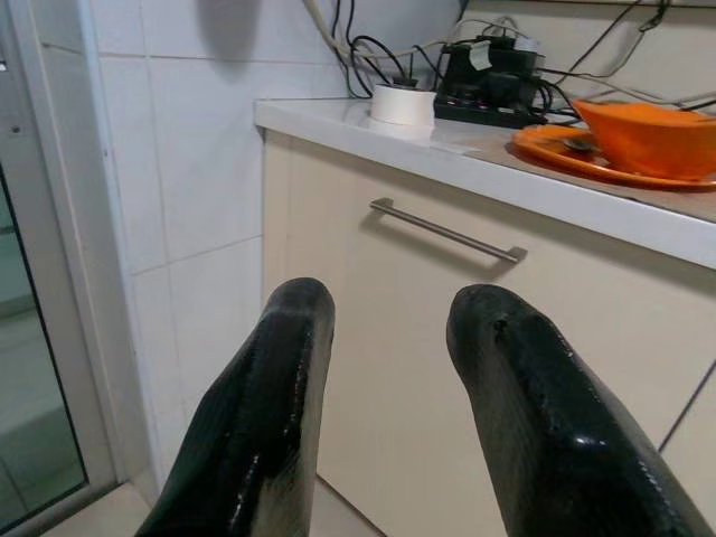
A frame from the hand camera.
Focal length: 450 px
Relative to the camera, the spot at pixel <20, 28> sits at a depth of 56 cm.
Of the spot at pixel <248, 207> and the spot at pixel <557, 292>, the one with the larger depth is the spot at pixel <248, 207>.
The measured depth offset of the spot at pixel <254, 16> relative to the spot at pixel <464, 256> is 10 cm.
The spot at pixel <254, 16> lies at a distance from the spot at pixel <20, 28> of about 29 cm.
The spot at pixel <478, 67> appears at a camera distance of 85 cm.
